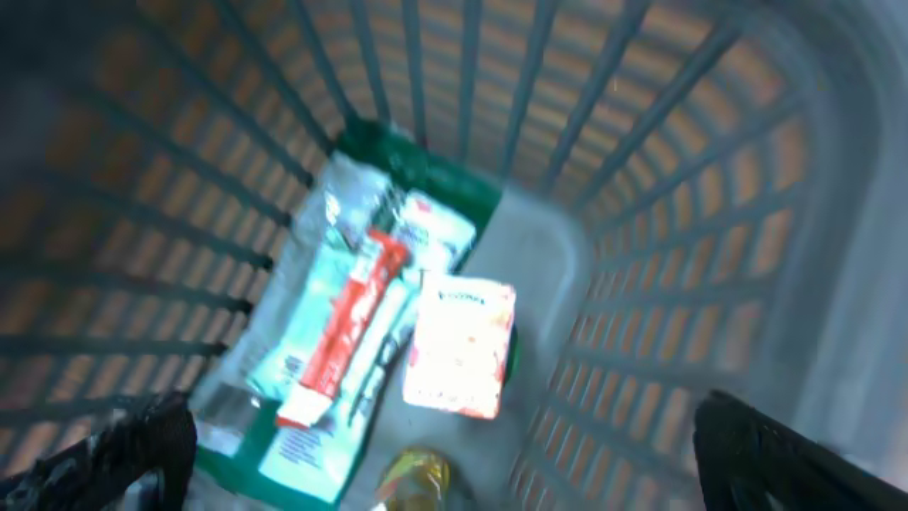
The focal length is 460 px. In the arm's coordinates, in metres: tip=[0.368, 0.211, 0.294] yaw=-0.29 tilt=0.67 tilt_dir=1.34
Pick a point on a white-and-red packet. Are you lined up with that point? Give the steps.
White-and-red packet: pixel (457, 345)
Where the gripper would land if lowered vertically: (466, 380)
Gap right in the image ~ -0.005 m
Gap up in the image ~ 0.017 m
Image right, in the arm's axes = (cos(yaw), sin(yaw)) = (cos(-0.29), sin(-0.29)) = (0.958, -0.286)
Image up, in the arm's axes = (-sin(yaw), cos(yaw)) = (0.286, 0.958)
Move = gap right * image right + gap up * image up = -0.005 * (0.958, -0.286) + 0.017 * (0.286, 0.958) = (0.000, 0.018) m
New position = tip + move = (0.368, 0.211) + (0.000, 0.018) = (0.368, 0.229) m
Distance to move = sqrt(0.000**2 + 0.018**2) = 0.018 m
Lined up (within 0.02 m)? 0.018 < 0.02, so yes
